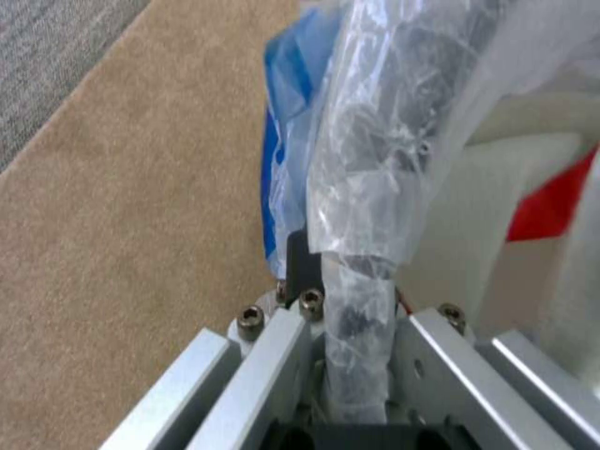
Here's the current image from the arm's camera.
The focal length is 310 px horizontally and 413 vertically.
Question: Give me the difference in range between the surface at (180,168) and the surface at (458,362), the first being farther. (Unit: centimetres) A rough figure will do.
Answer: About 40 centimeters

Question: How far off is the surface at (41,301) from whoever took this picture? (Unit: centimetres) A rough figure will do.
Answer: About 36 centimeters

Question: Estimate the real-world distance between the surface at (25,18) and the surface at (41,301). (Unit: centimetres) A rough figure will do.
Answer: About 39 centimeters

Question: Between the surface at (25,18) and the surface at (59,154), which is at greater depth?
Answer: The surface at (25,18)

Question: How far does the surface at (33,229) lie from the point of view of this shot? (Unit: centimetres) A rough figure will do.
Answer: About 38 centimeters

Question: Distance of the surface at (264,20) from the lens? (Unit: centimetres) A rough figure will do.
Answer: About 64 centimeters

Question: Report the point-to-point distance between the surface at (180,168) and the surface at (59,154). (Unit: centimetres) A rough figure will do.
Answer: About 16 centimeters

